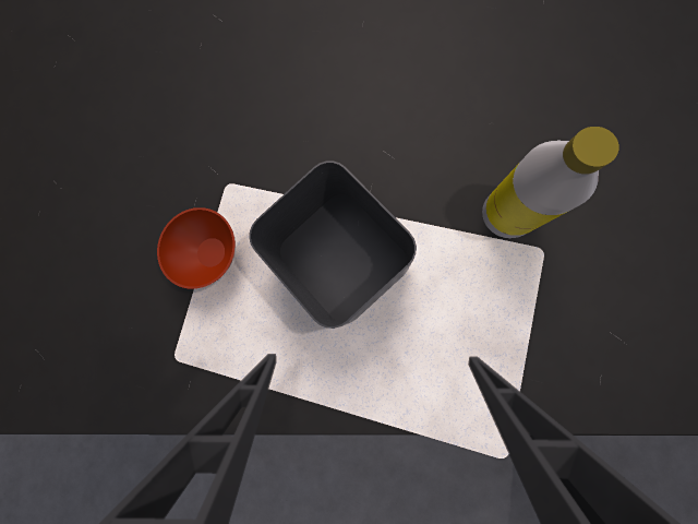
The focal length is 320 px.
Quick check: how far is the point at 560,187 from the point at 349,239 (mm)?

221

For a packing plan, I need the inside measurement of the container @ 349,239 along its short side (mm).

117

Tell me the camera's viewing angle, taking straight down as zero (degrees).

10

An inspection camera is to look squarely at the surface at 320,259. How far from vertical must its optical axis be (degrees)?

0

